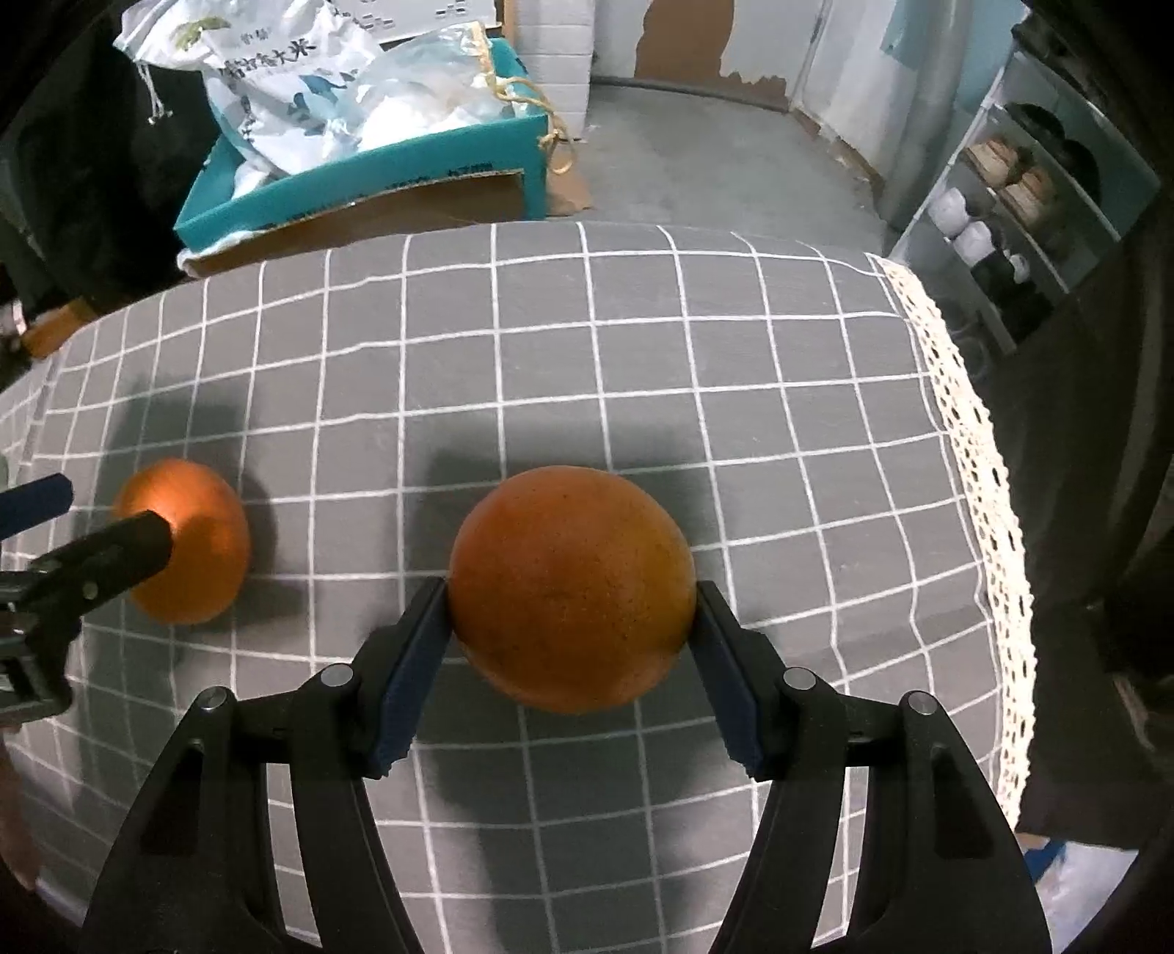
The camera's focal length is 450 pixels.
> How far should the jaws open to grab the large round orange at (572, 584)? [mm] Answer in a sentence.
Width-wise, the large round orange at (572, 584) comes in at 58 mm.
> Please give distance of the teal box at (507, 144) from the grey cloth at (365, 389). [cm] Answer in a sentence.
The direct distance between the teal box at (507, 144) and the grey cloth at (365, 389) works out to 26.6 cm.
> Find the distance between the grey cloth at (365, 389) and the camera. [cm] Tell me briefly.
The depth of the grey cloth at (365, 389) is 17.5 cm.
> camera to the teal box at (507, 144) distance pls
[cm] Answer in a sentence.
The teal box at (507, 144) has a depth from the camera of 29.6 cm.
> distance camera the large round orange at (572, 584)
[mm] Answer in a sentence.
The large round orange at (572, 584) is at a depth of 90 mm.
